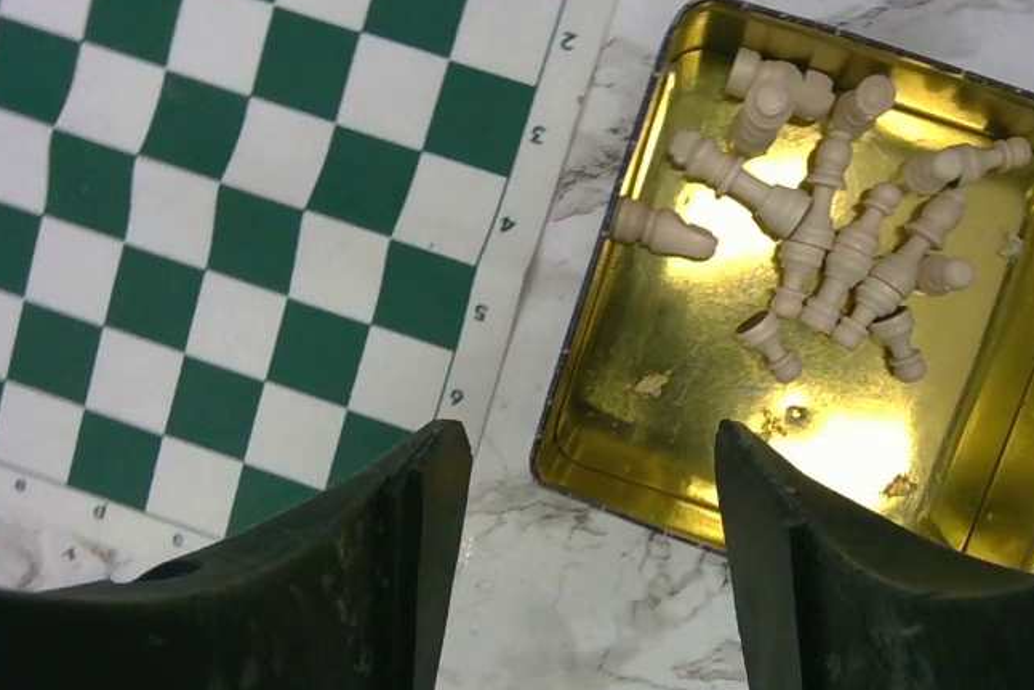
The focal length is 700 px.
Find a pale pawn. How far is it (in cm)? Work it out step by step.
Pixel: (650, 228)
Edge pixels: (615, 216), (716, 248)
Size in pixels = sqrt((716 - 615)**2 + (248 - 216)**2) = 106 px
Physical size ~ 3.9 cm
Distance from the camera = focal length * physical size / size in pixels = 700 * 3.9 / 106 = 25.8 cm
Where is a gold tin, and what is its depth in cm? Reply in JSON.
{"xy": [956, 449], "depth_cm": 27.0}
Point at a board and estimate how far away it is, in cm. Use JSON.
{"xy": [248, 143], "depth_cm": 28.0}
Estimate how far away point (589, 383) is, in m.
0.28
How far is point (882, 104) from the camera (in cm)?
23.1
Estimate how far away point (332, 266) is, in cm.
28.3
